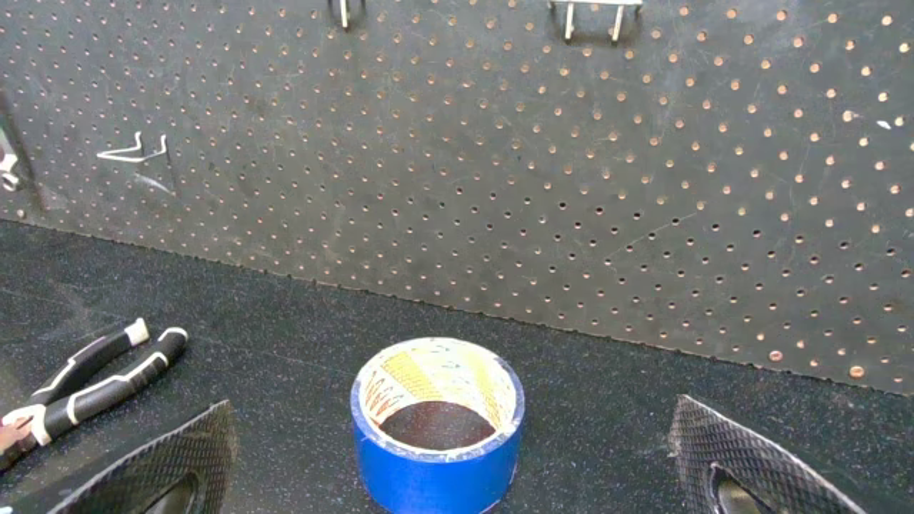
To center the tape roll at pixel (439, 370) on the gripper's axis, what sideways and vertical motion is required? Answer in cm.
1.3 to the left, 12.9 down

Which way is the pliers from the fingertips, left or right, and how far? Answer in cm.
24.0 to the left

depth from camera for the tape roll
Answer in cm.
29.8

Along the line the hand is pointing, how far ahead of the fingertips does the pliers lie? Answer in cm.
12.8

